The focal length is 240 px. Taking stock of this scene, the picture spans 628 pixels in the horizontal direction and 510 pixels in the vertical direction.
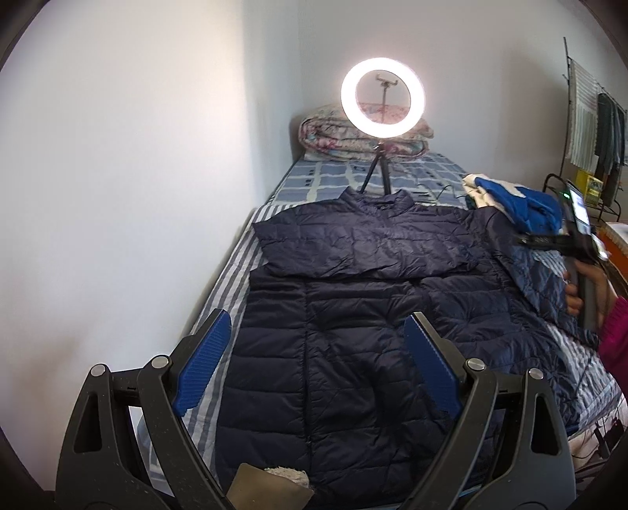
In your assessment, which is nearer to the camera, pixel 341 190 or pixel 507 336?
pixel 507 336

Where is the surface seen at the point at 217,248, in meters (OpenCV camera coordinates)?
(-0.201, 0.002, 0.474)

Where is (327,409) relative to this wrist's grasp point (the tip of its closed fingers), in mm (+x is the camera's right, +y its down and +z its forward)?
(14, 142, 91)

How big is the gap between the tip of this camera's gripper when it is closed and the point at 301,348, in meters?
0.193

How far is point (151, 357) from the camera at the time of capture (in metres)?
0.255

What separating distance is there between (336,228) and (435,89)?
4.712 feet

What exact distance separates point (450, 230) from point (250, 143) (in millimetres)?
576

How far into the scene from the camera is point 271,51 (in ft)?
2.229

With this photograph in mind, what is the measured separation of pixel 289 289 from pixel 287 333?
0.274 ft

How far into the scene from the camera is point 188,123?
1.081 ft

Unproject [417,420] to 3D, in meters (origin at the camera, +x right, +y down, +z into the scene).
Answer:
(0.110, 0.185, 0.192)

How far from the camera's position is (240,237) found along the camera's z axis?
588 millimetres

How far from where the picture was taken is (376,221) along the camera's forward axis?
0.576m

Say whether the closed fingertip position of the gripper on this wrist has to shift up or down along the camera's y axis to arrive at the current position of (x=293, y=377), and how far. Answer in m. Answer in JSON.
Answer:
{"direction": "down", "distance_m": 0.119}

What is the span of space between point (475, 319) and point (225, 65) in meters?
0.701

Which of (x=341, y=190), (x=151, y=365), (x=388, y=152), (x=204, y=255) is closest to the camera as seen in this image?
(x=151, y=365)

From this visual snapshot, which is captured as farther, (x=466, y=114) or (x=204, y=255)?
(x=466, y=114)

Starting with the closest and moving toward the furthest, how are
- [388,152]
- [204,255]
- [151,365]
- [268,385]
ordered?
[151,365]
[268,385]
[204,255]
[388,152]

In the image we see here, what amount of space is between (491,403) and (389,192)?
709 millimetres

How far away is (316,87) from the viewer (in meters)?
1.320

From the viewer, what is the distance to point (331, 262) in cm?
43.7

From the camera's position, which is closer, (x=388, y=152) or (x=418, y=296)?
(x=418, y=296)

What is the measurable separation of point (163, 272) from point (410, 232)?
19.34 inches

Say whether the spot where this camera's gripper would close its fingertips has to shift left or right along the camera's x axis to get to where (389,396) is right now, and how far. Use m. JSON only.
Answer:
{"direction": "right", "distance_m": 0.084}

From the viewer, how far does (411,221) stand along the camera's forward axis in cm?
56.4

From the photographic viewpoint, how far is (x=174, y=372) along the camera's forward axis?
0.064 metres

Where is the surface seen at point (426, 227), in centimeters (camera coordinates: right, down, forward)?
(26.3, -4.7, 53.2)
